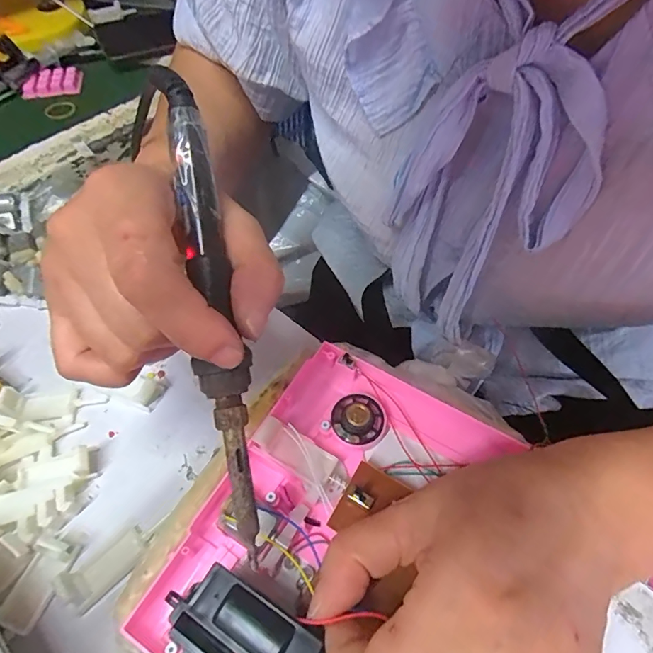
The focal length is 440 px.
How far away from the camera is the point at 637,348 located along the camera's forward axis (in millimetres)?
336

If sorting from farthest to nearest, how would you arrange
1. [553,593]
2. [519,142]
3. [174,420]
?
1. [174,420]
2. [519,142]
3. [553,593]

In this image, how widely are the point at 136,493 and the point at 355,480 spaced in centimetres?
13.0

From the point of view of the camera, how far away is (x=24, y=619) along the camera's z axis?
0.21 metres

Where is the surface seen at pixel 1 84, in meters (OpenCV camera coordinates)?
(-0.350, -0.261, 0.471)

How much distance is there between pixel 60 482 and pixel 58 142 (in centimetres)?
33.2

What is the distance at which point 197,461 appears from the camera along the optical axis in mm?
261

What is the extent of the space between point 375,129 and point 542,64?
0.09m

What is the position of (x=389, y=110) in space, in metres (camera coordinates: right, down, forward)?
(0.034, -0.116, 0.236)

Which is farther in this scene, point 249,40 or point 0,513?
point 249,40

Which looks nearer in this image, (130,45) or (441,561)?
(441,561)

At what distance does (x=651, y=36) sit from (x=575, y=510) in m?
0.17

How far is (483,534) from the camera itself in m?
0.14

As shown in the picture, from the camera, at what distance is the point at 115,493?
0.821ft

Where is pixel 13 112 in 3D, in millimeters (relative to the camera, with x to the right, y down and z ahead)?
(-342, -233, 478)

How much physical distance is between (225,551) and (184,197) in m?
0.16

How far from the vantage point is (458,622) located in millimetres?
123

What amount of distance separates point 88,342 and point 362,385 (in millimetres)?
139

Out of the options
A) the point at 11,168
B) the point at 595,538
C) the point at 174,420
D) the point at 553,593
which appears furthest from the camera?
the point at 11,168

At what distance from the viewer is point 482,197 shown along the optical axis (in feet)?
0.76

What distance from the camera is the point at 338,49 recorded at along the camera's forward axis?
22.8 centimetres

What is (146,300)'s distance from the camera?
0.14 meters

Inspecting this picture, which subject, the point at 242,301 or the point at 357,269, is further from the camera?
the point at 357,269
